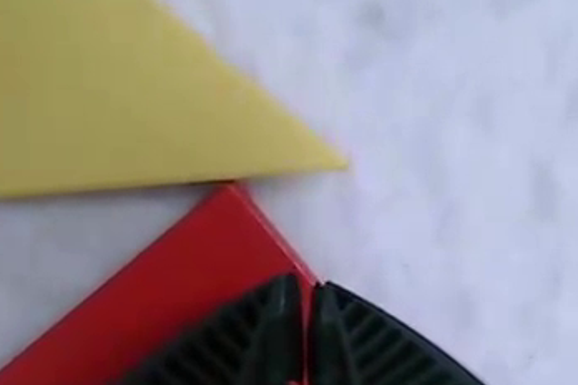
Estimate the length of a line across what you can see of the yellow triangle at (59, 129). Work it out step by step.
Real size ≈ 4.6 cm
Endpoints: (2, 197), (163, 9)
Size in pixels = √((163 - 2)² + (197 - 9)²) = 248 px
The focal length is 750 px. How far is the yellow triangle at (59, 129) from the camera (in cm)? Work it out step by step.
Distance from the camera = focal length × real size / size in pixels = 750 × 4.6 / 248 = 13.9 cm
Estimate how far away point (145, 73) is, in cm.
14.1
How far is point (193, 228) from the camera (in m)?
0.142
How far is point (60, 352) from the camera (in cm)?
14.3
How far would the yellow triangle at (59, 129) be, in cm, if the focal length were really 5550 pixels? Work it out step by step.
Distance from the camera = focal length × real size / size in pixels = 5550 × 4.6 / 248 = 102.9 cm
